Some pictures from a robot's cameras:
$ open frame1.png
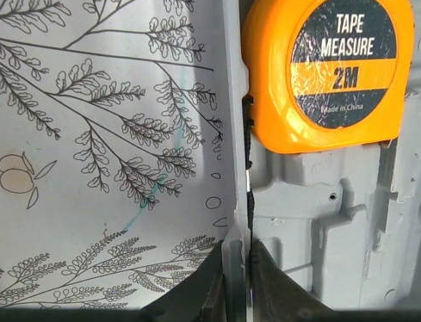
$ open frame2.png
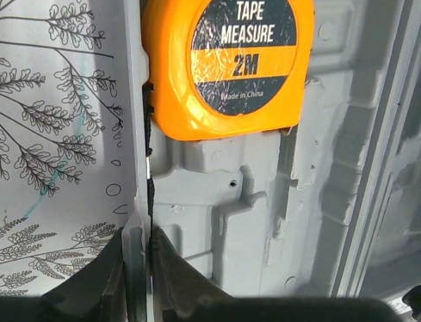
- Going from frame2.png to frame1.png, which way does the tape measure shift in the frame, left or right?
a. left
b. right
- b. right
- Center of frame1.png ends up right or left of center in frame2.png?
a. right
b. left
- b. left
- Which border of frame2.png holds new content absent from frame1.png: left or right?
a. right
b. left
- a. right
